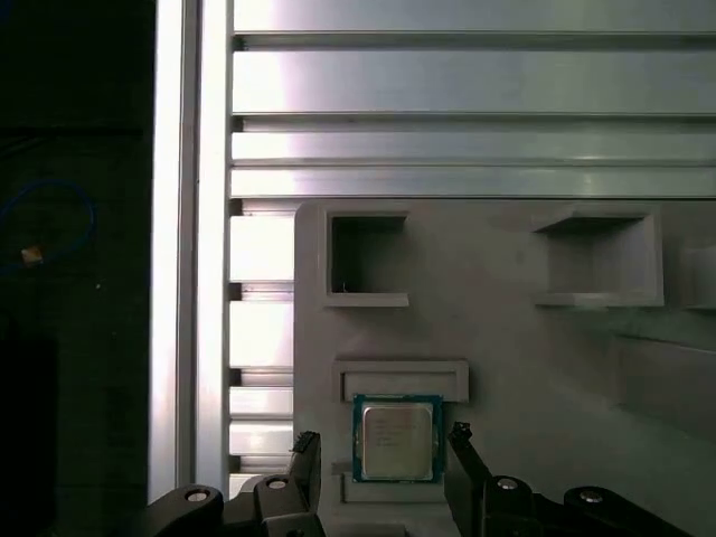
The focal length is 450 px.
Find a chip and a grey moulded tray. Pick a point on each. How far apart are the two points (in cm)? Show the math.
Chip: pixel (396, 427), depth ≈ 18.4 cm
Grey moulded tray: pixel (602, 248), depth ≈ 19.1 cm
Gap across the image ≈ 11.7 cm
Depth gap = 19.1 - 18.4 = 0.7 cm
Straight-line distance = √(gap across the image² + depth gap²) = √(11.7² + 0.7²) = 11.7 cm
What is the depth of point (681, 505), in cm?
19.7
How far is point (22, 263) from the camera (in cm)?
108.2
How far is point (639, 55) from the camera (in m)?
0.210
